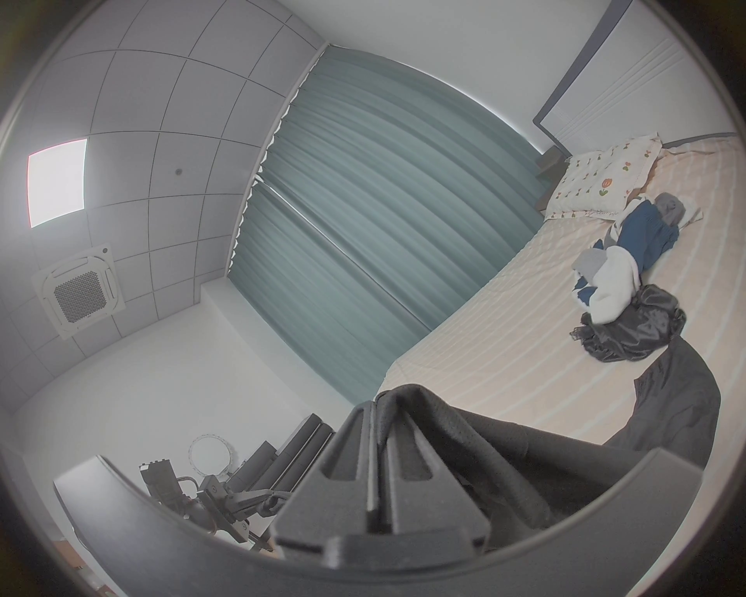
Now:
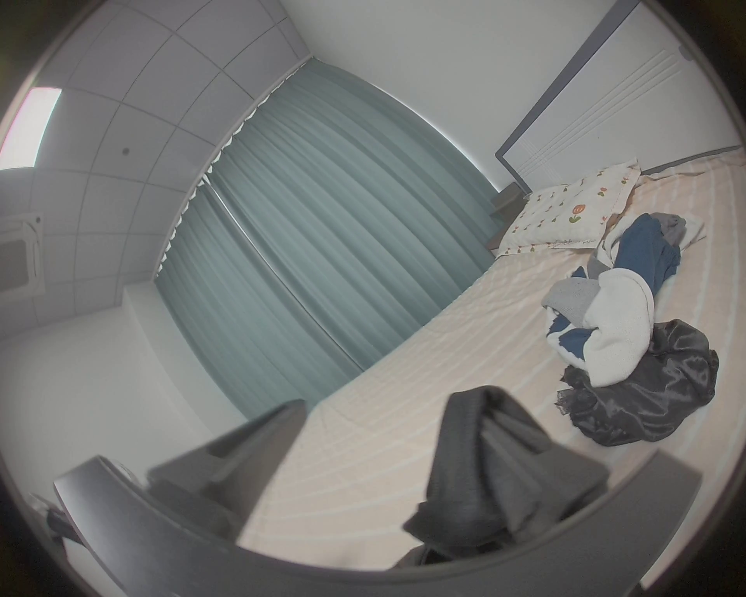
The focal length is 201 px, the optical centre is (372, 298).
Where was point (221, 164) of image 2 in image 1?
[270, 162]
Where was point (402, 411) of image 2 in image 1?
[472, 353]
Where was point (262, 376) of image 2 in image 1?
[339, 342]
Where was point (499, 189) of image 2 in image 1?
[542, 151]
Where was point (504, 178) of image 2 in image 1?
[545, 141]
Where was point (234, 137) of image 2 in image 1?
[276, 135]
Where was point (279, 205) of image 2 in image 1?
[336, 192]
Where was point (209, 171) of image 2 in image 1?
[260, 171]
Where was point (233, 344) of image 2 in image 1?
[310, 319]
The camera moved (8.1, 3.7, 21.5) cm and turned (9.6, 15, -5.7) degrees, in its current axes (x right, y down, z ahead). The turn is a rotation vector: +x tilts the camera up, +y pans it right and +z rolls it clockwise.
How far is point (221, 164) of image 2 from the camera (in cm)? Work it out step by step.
In image 1: (270, 162)
Lens distortion: too large to triangulate
Depth ≈ 151.2 cm
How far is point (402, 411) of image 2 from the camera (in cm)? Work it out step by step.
In image 1: (472, 353)
Lens distortion: too large to triangulate
Depth ≈ 57.6 cm
